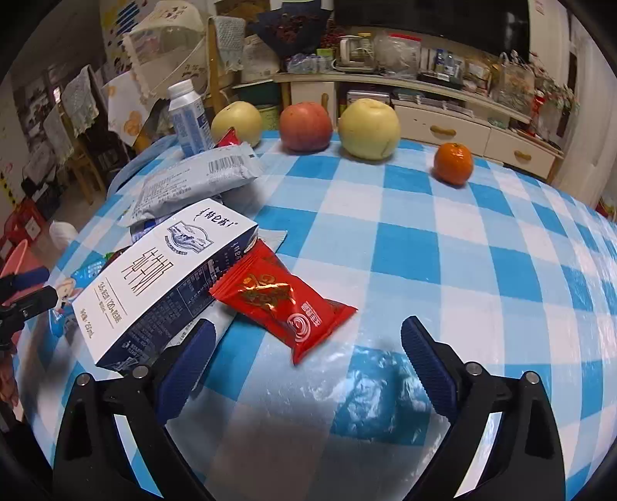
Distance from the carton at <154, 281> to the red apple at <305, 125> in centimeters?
25.0 centimetres

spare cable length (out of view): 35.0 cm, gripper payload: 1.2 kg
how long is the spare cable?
35.0 cm

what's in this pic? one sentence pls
A gripper is reaching over a table that has fruit, packets, a box and a bottle on it, with a cluttered cabinet behind.

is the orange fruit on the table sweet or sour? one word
Unknown

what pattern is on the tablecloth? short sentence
It has a blue and white checked pattern.

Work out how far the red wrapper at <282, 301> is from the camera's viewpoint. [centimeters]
13.1 centimetres

